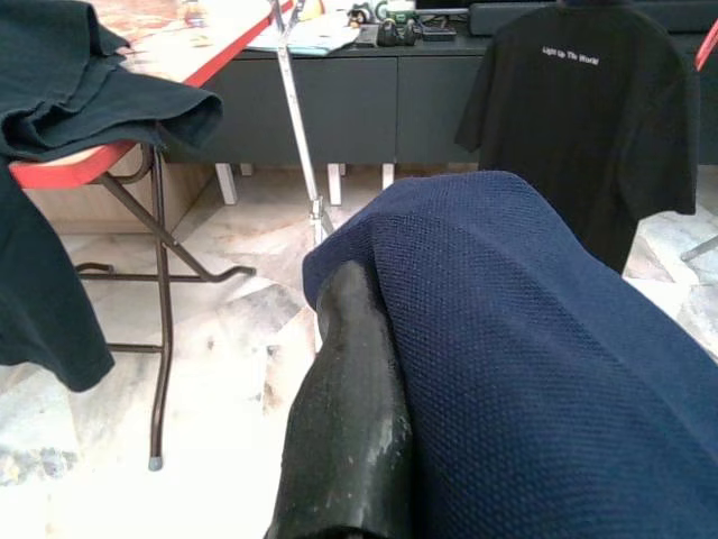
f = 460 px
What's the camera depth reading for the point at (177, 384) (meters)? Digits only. 1.052
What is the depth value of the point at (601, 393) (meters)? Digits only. 0.064
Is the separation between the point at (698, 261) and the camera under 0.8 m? no
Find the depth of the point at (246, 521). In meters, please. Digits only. 0.817
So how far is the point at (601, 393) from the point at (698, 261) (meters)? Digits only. 1.649
